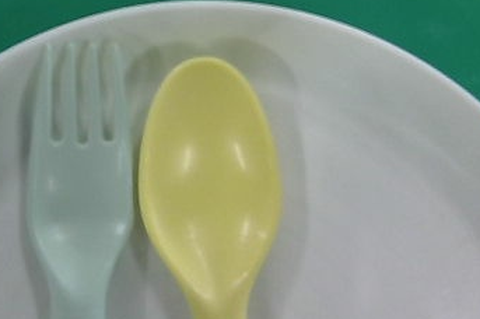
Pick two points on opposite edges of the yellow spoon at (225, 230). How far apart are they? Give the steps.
Physical size ≈ 3.0 cm
Endpoints: (146, 230), (276, 230)
Apparent size = 276 - 146 = 130 px
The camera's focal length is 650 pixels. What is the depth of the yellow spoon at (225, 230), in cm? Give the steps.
Distance = focal length * physical size / apparent size = 650 * 3.0 / 130 = 15.0 cm
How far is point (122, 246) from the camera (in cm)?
15.2
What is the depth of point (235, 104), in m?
0.15
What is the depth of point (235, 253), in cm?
14.7
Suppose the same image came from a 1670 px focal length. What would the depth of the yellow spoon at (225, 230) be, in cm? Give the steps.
Distance = focal length * physical size / apparent size = 1670 * 3.0 / 130 = 38.5 cm
